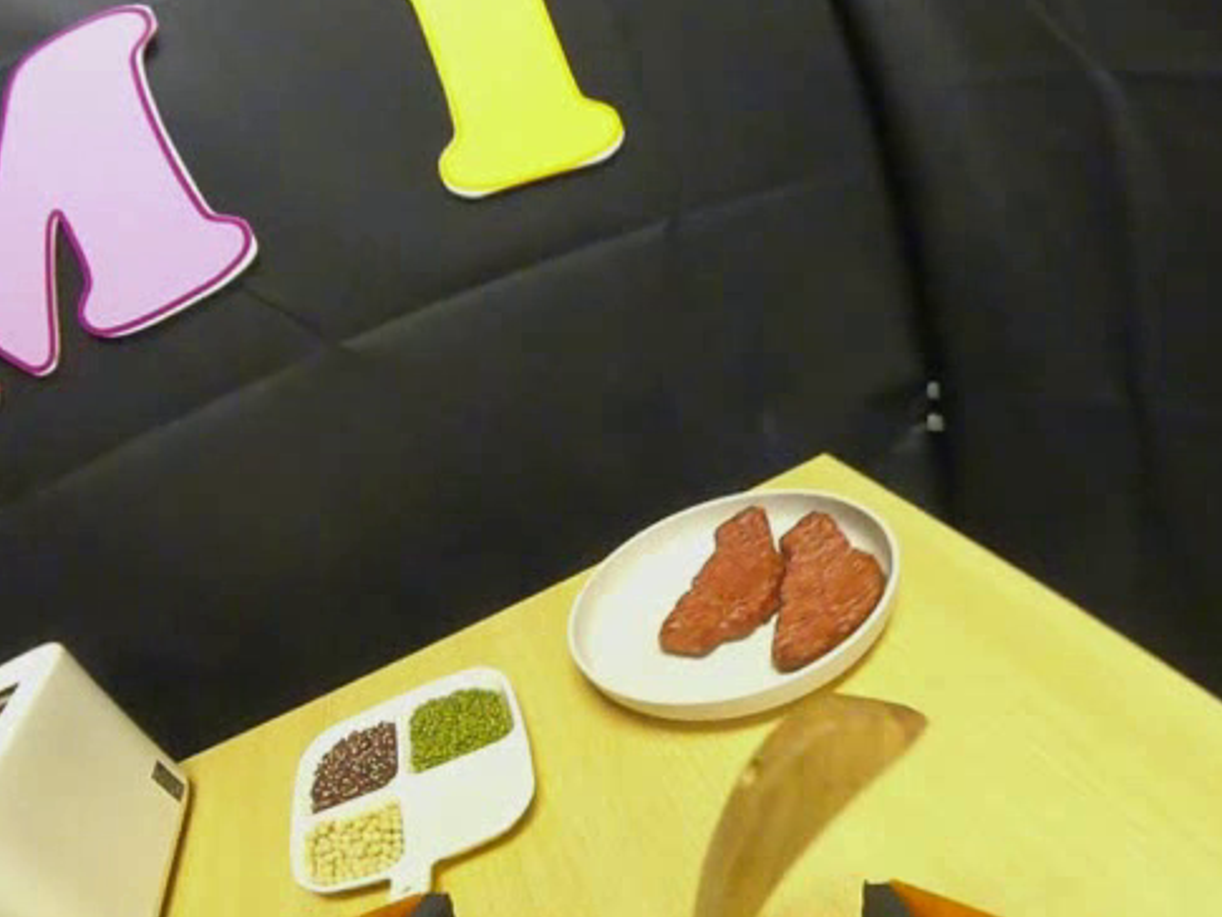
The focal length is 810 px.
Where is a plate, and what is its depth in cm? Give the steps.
Location: (643, 648)
Opposite edges: (579, 667), (897, 548)
Size in the image = sqrt((897 - 579)^2 + (667 - 548)^2) = 340 px
Actual size: about 19.5 cm
Depth = focal length * actual size / size in the image = 810 * 19.5 / 340 = 46.5 cm
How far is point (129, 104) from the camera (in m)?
0.409
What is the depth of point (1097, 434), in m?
0.693
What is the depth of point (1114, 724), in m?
0.299
